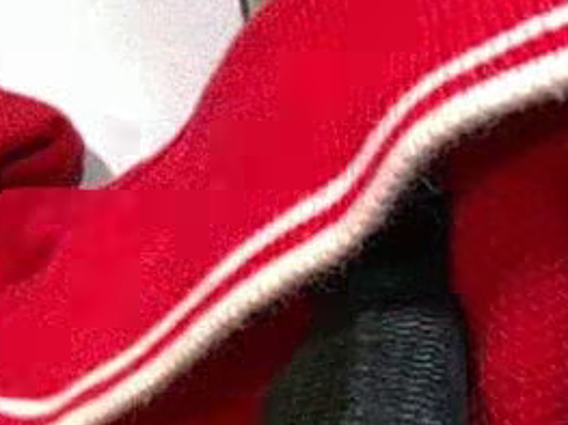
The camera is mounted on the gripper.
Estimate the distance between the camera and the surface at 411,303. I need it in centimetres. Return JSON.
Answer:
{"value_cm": 6.5}
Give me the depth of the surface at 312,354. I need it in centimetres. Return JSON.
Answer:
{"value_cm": 6.5}
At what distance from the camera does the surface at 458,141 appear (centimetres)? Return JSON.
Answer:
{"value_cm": 6.4}
